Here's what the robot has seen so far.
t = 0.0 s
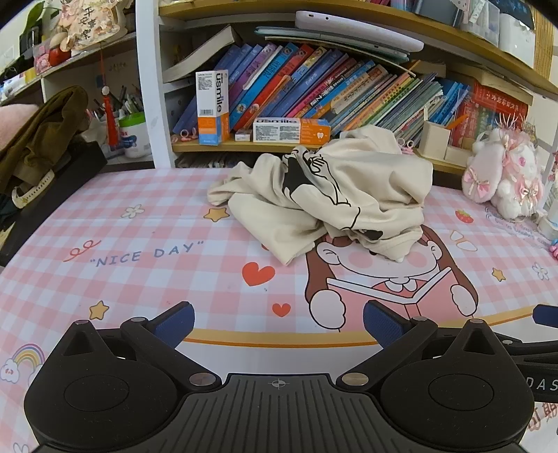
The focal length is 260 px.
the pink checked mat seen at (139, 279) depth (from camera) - 251 millimetres
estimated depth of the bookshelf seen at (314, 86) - 445 millimetres
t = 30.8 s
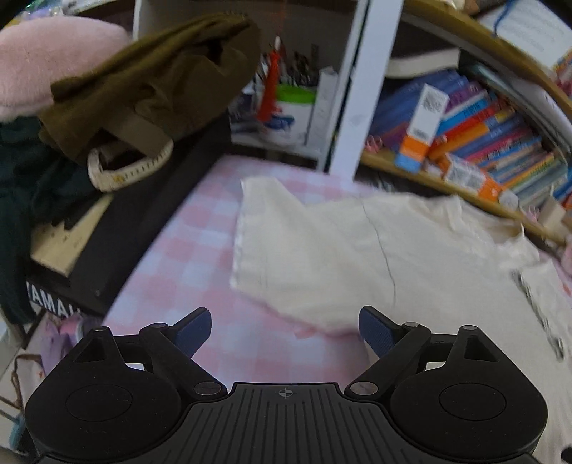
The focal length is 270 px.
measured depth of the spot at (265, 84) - 346 millimetres
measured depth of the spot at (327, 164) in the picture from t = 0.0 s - 285 millimetres
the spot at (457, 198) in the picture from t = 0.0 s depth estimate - 417 millimetres
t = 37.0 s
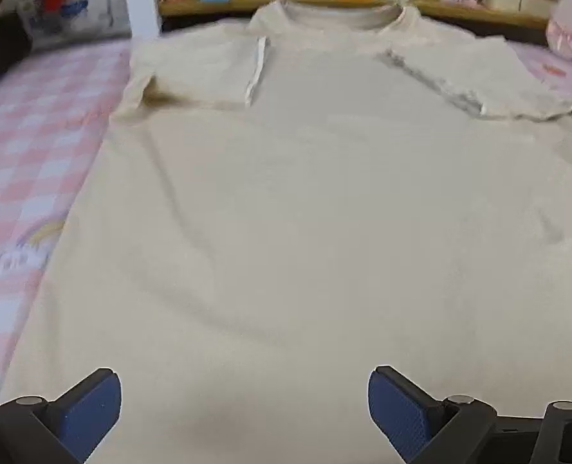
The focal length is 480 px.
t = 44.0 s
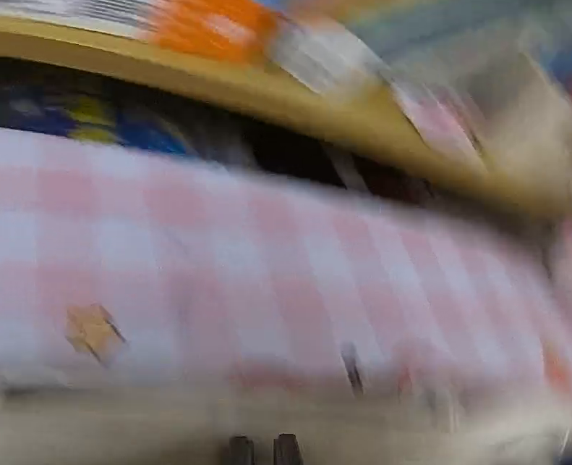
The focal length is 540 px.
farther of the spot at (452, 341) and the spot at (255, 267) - the spot at (452, 341)
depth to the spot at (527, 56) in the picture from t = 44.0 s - 374 millimetres
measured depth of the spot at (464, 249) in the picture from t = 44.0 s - 357 millimetres
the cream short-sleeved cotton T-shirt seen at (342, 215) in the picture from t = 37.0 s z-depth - 308 millimetres
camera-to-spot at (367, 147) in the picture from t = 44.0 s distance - 333 millimetres
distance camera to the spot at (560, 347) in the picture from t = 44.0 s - 348 millimetres
